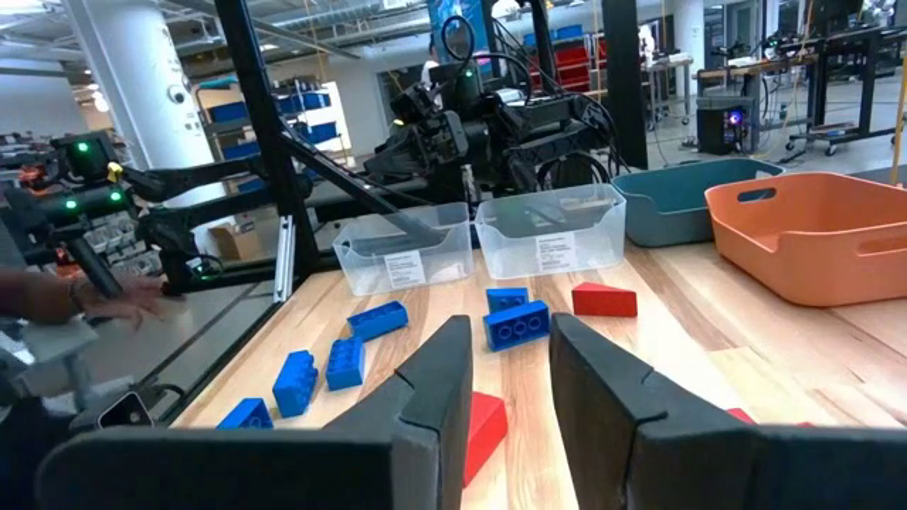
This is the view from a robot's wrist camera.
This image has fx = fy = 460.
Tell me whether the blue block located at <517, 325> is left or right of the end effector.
right

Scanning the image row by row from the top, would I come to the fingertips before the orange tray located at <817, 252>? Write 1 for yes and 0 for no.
0

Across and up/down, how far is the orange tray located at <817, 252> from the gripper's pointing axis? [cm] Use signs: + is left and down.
(-29.6, 7.9)

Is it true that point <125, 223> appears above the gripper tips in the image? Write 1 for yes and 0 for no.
1

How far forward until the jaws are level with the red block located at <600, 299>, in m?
0.338

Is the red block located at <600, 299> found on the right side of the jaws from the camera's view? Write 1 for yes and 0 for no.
1

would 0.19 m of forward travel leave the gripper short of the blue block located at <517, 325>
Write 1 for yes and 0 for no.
1

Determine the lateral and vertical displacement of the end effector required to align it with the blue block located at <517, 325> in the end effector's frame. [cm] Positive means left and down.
(-4.2, 16.6)

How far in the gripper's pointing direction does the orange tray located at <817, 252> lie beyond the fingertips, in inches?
11.0

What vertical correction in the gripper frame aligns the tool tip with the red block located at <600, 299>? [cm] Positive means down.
15.2

